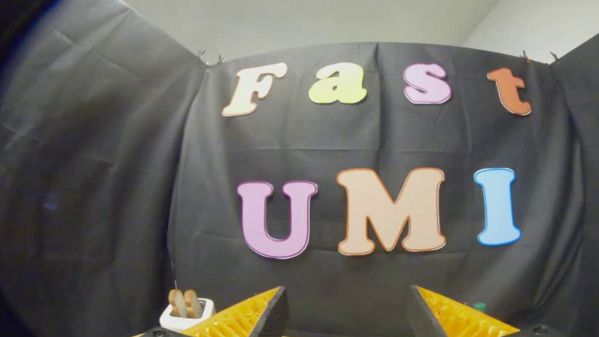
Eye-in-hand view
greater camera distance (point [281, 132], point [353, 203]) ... Point [281, 132]
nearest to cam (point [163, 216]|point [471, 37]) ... Point [163, 216]
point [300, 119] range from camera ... 94.0 cm
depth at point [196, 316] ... 48.1 cm
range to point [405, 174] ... 76.6 cm
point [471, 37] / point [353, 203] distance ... 221.4 cm
